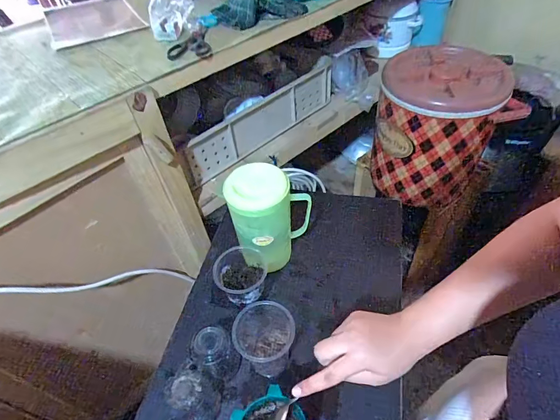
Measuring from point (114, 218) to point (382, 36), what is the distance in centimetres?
103.8

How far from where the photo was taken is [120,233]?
0.79 meters

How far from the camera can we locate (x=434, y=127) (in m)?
0.75

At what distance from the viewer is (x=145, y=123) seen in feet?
2.20

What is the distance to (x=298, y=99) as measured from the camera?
1033 mm

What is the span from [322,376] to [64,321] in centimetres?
65.3

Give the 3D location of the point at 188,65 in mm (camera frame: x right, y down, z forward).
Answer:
(-176, -277, 677)

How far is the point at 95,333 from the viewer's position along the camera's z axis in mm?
829

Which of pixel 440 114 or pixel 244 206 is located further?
pixel 440 114

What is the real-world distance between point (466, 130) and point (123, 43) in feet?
2.45

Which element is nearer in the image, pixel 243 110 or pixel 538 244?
pixel 538 244

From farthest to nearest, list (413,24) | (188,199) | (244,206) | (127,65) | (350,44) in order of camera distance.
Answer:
(413,24) > (350,44) > (188,199) > (127,65) > (244,206)

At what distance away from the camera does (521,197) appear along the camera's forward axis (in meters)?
0.89

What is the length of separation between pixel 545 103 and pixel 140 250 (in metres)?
1.14

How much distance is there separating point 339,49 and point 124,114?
0.74 meters

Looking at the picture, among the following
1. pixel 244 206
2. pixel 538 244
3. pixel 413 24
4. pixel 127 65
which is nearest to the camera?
pixel 538 244

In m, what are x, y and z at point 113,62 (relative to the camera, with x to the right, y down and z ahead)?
(-0.331, -0.292, 0.699)

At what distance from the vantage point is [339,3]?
2.921 ft

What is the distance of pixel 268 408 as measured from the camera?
0.46 metres

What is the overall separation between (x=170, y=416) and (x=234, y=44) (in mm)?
678

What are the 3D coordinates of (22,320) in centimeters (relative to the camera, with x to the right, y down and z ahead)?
(-51.2, 22.0, 70.0)

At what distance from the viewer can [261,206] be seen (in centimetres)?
56.8

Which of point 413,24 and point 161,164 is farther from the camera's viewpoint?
point 413,24
